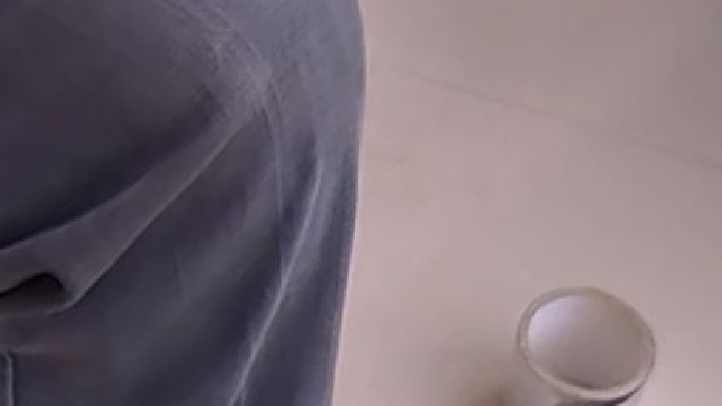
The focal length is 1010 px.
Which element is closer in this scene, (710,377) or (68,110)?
(68,110)

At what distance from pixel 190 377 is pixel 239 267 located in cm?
5.6

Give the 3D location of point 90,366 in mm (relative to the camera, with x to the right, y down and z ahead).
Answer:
(-99, 60, 374)

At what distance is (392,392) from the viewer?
2.472ft

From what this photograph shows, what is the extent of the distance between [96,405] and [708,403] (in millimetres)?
525

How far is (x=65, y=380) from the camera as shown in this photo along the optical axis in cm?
38.1

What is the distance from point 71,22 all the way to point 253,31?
0.051 meters

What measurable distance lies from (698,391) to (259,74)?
0.580m

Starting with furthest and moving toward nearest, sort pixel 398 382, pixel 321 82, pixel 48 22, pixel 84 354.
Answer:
pixel 398 382 → pixel 84 354 → pixel 321 82 → pixel 48 22

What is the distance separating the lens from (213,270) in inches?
13.39

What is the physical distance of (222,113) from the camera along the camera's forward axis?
29.7 cm

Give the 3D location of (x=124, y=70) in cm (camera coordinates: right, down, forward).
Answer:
(-6.6, -3.7, 28.7)

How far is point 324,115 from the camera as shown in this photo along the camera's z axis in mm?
322

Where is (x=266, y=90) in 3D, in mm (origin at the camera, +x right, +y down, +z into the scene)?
(-28, -34, 305)

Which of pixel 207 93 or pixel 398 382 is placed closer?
pixel 207 93

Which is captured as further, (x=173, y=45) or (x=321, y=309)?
(x=321, y=309)

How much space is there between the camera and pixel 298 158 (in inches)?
12.64

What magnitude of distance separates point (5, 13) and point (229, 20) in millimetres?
61

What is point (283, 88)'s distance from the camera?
30.9cm

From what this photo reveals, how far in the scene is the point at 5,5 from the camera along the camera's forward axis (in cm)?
28.7

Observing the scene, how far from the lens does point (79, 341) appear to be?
0.364 metres

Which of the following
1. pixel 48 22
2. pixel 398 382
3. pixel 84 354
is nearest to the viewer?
pixel 48 22

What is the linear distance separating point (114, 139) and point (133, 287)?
2.61 inches
